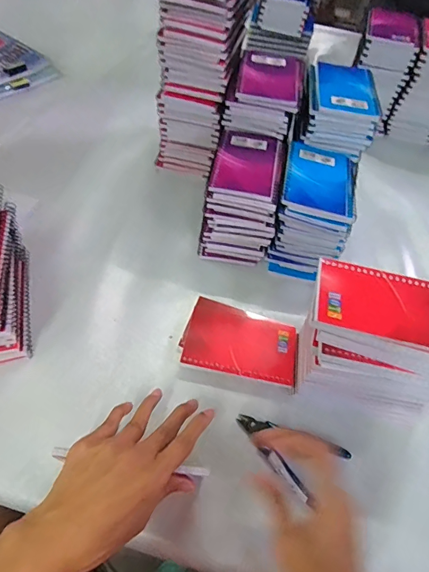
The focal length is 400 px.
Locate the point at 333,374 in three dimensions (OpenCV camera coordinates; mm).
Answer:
(133, 99, 441)

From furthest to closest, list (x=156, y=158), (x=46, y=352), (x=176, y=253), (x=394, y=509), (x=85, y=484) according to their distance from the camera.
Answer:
(x=156, y=158) > (x=176, y=253) > (x=46, y=352) > (x=394, y=509) > (x=85, y=484)

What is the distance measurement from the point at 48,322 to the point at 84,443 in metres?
0.21

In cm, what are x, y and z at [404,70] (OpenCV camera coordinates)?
(34.2, -38.9, 71.5)

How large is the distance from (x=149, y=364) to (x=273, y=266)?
22.8 cm

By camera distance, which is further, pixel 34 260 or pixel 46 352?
pixel 34 260

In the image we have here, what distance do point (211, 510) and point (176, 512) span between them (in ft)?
0.11

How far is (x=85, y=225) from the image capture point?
1.948 ft

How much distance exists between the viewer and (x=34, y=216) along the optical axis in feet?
1.93

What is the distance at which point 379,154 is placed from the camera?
0.85m

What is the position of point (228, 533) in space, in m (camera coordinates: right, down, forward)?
(0.013, 0.229, 0.367)

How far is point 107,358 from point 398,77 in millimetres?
709

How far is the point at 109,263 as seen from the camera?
556 mm

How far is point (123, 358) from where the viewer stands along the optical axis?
46.7 centimetres

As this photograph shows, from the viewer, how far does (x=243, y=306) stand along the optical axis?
0.52 m

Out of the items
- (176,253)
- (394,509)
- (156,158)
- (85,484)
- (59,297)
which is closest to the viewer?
(85,484)

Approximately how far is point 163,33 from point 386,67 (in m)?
0.44

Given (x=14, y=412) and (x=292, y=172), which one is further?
(x=292, y=172)

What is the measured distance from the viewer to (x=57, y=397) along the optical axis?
43.1 cm

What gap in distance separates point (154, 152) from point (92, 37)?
2.442 ft

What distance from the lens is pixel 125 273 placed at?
1.787 feet

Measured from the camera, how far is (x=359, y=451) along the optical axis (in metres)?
0.43

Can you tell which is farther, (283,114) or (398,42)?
(398,42)
